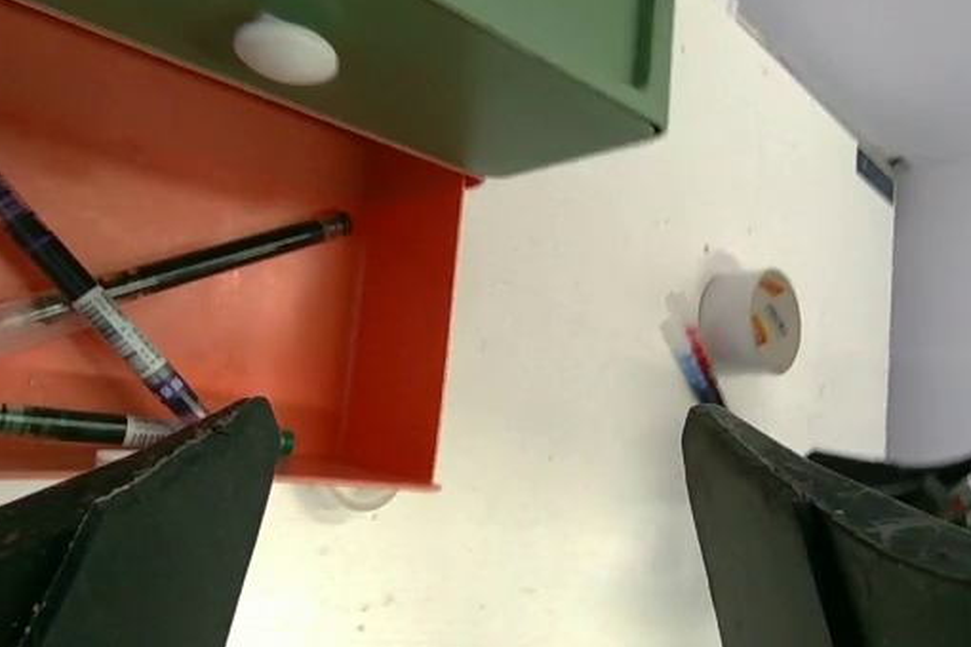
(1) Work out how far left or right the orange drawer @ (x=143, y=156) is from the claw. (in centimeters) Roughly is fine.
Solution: Left by 11 cm
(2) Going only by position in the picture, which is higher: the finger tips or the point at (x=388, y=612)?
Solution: The finger tips
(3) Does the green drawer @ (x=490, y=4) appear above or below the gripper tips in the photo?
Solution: Above
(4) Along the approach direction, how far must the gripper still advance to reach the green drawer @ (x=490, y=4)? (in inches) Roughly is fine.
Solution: About 3 in
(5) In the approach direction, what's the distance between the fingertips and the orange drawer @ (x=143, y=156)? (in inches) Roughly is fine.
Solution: About 5 in
